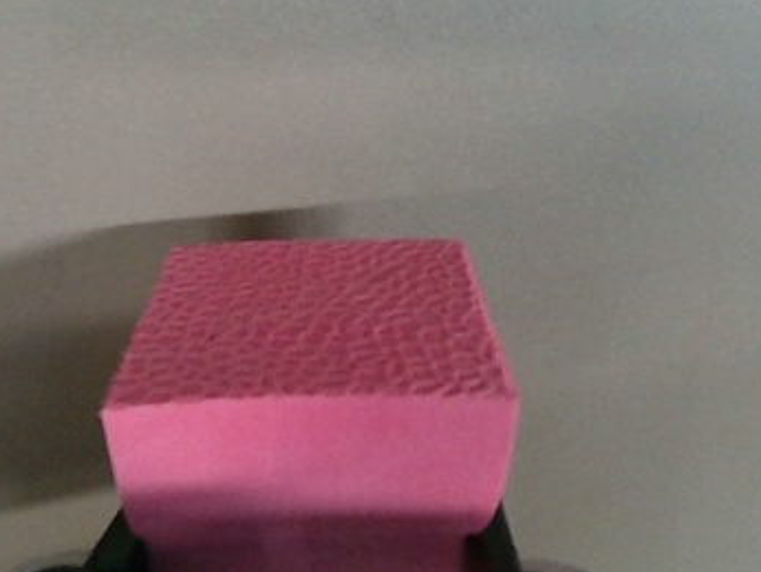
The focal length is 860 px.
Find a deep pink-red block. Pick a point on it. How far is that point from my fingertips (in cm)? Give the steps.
Where the fingertips would meet: pixel (317, 542), depth ≈ 16.4 cm
Deep pink-red block: pixel (312, 403), depth ≈ 11.8 cm
Forward = object depth − fingertip depth = 11.8 − 16.4 = -4.6 cm
Right of the fingertips ≈ 0.2 cm
Down from the fingertips ≈ -3.7 cm
Straight-line distance = √(forward² + right² + down²) = √((-4.6)² + 0.2² + (-3.7)²) = 5.9 cm
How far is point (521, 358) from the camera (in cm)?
24.5
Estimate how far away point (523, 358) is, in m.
0.246
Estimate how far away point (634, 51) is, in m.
0.226
